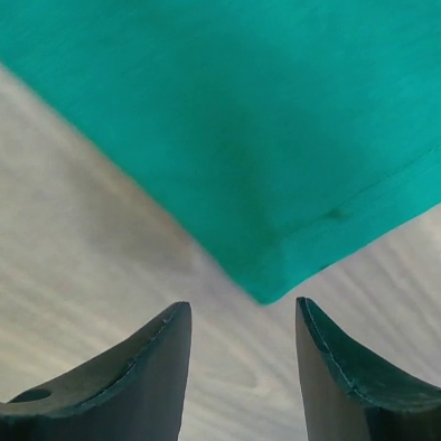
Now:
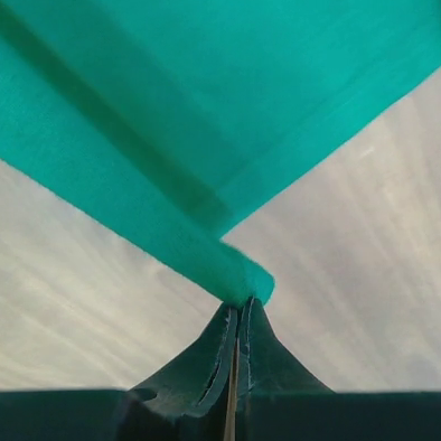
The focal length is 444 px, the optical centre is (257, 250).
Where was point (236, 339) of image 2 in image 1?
on the gripper
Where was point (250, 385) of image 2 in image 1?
on the gripper
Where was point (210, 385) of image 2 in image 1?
on the gripper
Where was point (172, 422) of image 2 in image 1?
on the gripper
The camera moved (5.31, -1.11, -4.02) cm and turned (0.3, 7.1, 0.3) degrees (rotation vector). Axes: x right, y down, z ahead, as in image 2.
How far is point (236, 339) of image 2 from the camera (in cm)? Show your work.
Match in image 1: it moves with the camera, so can't triangulate
Estimated depth ~ 10.7 cm
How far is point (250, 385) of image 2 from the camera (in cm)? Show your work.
Match in image 1: it moves with the camera, so can't triangulate
Estimated depth ~ 7.9 cm
